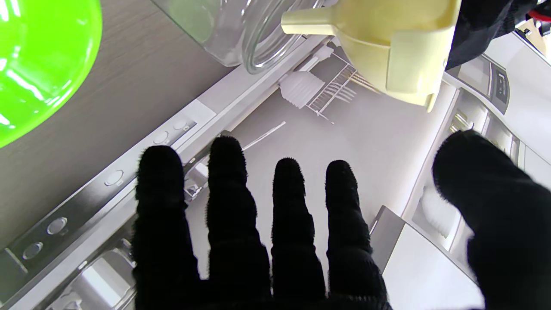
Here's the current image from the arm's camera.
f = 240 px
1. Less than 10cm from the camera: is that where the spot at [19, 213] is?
Nope.
